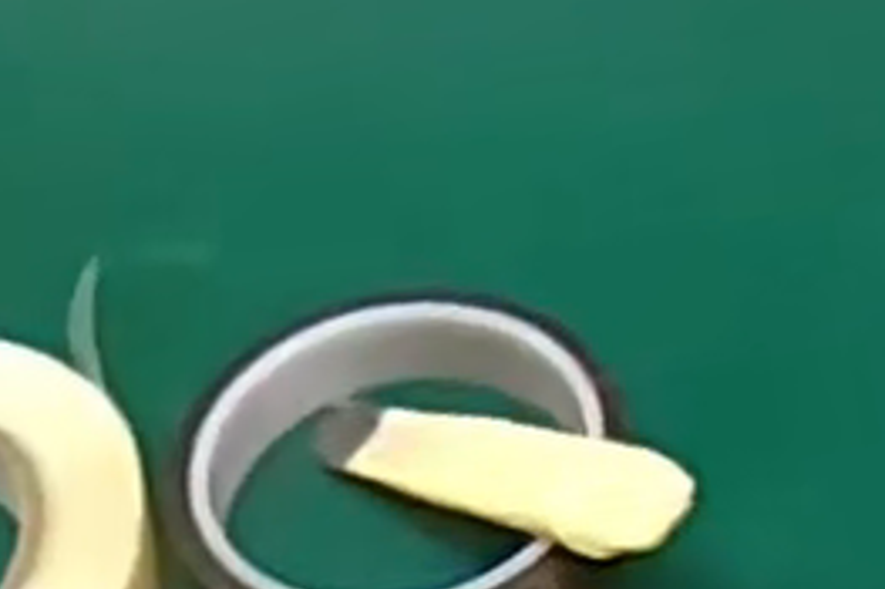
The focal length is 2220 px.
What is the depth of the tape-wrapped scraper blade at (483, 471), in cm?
45.3
